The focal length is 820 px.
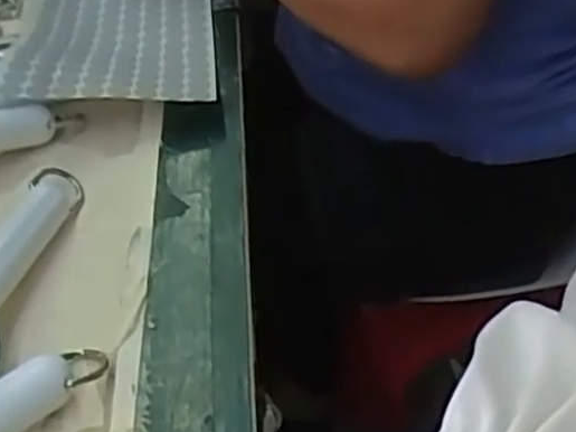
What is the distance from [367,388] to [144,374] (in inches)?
21.51

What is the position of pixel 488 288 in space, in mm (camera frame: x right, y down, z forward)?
(170, 61, 694)

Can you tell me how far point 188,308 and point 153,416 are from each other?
0.061m

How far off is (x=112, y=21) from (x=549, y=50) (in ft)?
1.014

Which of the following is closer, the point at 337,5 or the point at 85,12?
the point at 337,5

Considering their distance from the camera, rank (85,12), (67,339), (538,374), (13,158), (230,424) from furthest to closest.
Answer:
(85,12)
(13,158)
(67,339)
(230,424)
(538,374)

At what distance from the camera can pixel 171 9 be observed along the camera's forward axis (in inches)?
23.32

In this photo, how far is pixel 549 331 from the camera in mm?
311

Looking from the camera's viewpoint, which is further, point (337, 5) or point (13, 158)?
point (13, 158)

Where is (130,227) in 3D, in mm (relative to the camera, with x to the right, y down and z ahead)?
(-87, 6, 448)

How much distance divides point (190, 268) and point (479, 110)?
262 mm

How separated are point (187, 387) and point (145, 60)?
0.274 m

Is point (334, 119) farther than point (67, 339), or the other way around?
point (334, 119)

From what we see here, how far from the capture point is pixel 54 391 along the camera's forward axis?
36.1 cm

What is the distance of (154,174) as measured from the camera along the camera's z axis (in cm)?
47.7

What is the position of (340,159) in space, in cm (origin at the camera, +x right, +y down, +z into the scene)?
(4.1, -4.5, 64.3)

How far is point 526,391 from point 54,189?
0.278 m

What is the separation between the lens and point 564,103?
1.917 ft

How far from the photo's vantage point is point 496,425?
0.284 meters

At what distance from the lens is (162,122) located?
492 mm

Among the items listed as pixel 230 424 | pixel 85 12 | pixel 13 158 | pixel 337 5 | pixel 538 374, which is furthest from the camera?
pixel 85 12

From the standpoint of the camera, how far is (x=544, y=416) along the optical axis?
0.282m

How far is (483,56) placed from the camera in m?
0.548
